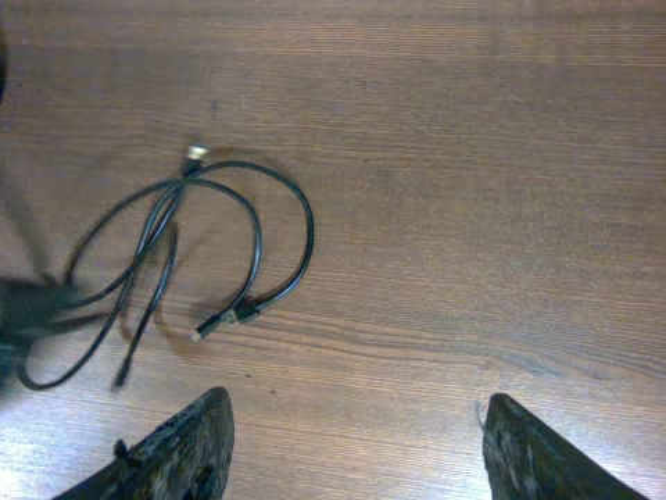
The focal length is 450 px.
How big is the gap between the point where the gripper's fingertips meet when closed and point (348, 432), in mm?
319

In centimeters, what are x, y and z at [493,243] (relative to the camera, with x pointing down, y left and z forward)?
(-0.5, -14.0, 38.4)

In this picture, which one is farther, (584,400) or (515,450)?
(584,400)

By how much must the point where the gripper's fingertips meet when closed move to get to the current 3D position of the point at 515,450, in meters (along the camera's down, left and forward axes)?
(-0.001, -0.025, -0.021)

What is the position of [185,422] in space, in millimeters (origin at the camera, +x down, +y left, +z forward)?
(29, 25, 77)

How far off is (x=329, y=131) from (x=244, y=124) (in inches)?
3.16

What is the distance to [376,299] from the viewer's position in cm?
39.5

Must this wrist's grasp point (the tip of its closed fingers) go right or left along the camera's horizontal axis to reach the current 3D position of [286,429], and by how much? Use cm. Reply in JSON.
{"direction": "left", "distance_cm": 4.6}

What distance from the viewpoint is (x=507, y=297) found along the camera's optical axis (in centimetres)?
37.9

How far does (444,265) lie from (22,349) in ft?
1.309

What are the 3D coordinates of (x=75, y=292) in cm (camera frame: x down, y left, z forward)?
(4.0, 24.0, 43.6)

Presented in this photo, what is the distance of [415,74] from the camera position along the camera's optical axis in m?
0.407

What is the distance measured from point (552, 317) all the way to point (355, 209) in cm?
19.4

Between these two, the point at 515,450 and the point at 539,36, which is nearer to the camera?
the point at 515,450

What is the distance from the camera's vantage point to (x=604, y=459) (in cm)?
35.7

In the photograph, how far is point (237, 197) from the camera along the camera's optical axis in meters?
0.418

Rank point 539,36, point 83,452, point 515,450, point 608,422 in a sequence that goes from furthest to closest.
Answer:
point 83,452 → point 539,36 → point 608,422 → point 515,450

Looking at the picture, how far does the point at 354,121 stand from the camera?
41.1 centimetres

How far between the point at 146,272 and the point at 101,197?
8.5 cm

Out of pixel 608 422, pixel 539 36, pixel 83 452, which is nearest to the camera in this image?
pixel 608 422

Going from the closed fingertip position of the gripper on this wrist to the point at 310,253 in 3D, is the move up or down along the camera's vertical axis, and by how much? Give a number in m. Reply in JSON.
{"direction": "up", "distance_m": 0.031}

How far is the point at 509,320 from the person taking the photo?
1.237 feet

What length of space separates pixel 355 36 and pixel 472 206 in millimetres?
192

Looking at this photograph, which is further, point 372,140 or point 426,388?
point 372,140

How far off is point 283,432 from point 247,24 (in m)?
0.379

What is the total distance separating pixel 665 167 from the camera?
1.209ft

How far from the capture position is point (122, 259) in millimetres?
432
